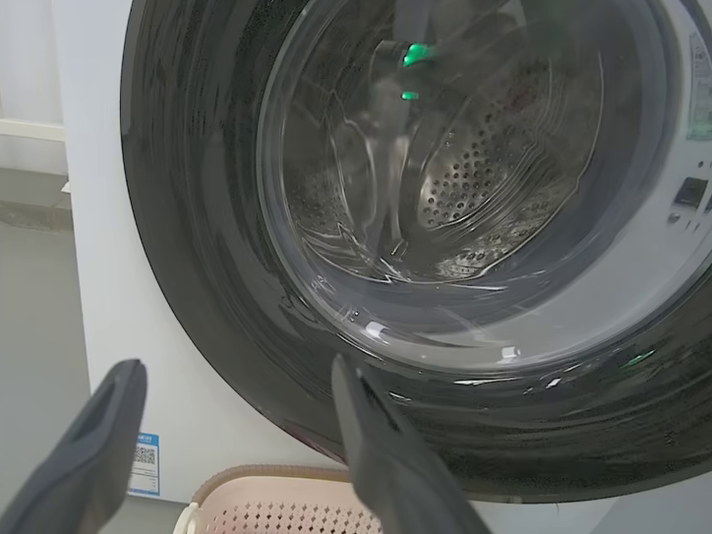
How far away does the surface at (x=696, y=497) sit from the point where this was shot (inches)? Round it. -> 31 in
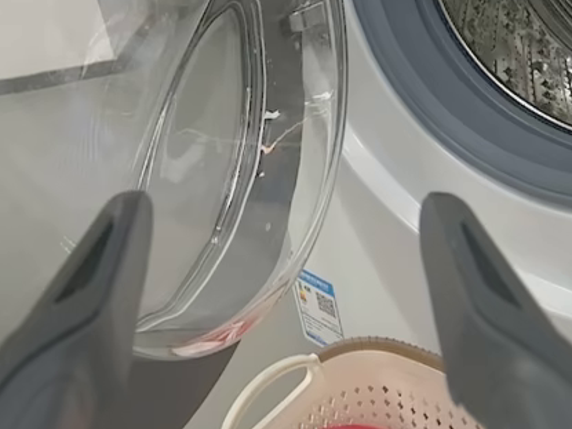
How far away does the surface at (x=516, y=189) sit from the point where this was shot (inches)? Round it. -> 18 in
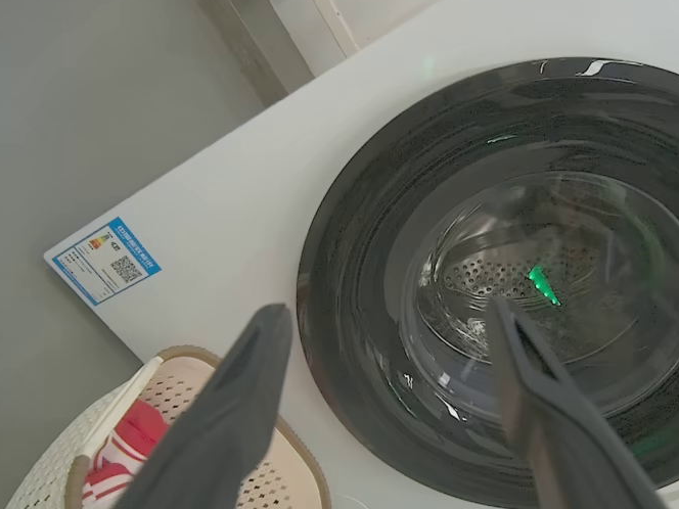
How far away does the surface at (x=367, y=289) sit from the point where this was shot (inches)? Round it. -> 19 in
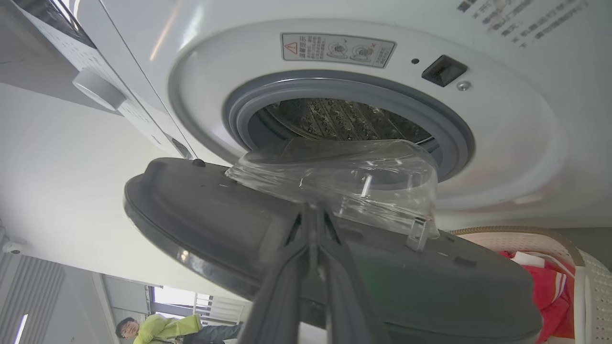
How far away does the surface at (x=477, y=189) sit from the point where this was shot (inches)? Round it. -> 12 in
